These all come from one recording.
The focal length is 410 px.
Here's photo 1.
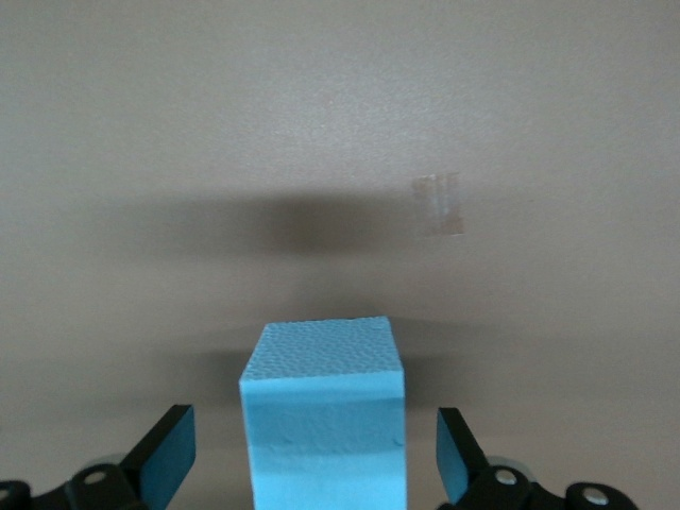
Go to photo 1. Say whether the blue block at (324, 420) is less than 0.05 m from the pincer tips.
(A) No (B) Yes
(B) Yes

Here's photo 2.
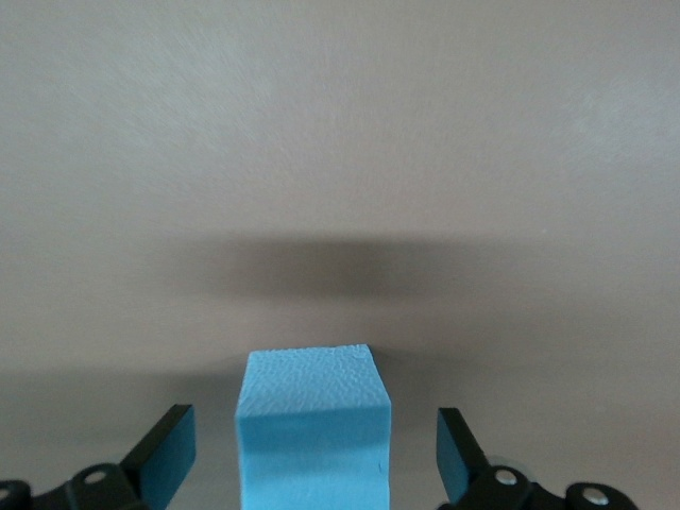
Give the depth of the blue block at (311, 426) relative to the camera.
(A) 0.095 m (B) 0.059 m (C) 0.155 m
(C) 0.155 m

